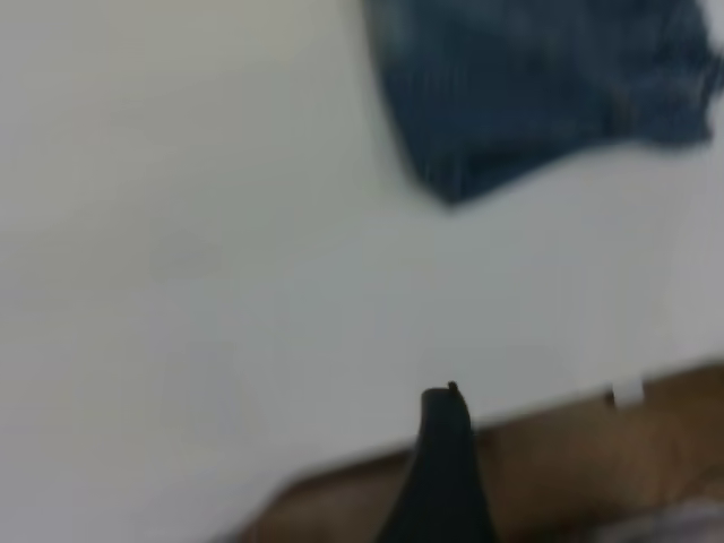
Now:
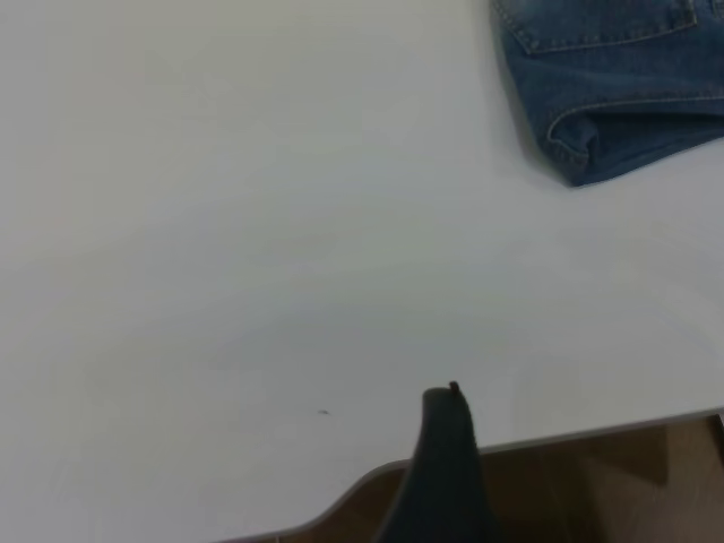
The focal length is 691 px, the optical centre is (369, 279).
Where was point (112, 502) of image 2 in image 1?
out of view
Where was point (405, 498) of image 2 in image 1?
on the gripper
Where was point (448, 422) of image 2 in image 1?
on the gripper
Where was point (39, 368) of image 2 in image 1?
out of view
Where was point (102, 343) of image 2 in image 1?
out of view
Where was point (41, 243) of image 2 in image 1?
out of view
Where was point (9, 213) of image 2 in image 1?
out of view
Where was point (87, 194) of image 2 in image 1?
out of view
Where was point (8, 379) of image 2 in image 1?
out of view
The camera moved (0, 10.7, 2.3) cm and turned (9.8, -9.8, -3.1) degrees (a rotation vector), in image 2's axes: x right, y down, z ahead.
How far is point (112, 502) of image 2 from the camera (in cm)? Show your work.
Match in image 1: out of view, so can't triangulate
Depth by eye ≈ 35.2 cm
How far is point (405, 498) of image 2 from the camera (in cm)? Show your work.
Match in image 1: it moves with the camera, so can't triangulate
Depth by eye ≈ 9.1 cm
